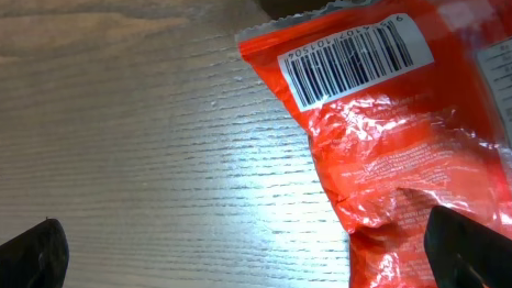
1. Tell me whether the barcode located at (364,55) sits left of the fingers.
No
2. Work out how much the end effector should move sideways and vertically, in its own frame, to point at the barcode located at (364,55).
Move the gripper 4 cm right and 4 cm up.
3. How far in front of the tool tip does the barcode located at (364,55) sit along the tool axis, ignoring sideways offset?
The barcode located at (364,55): 4 cm.
